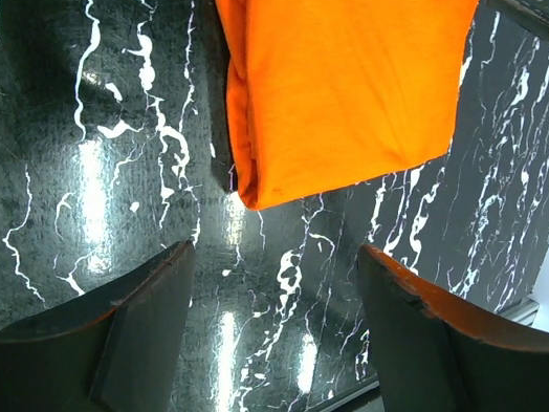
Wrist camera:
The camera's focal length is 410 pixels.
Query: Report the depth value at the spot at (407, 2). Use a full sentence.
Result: From the lens, the spot at (407, 2) is about 27.8 cm away.
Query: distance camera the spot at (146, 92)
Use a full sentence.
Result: Seen from the camera, the spot at (146, 92) lies at a depth of 22.7 cm.
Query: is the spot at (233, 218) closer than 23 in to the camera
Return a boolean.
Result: True
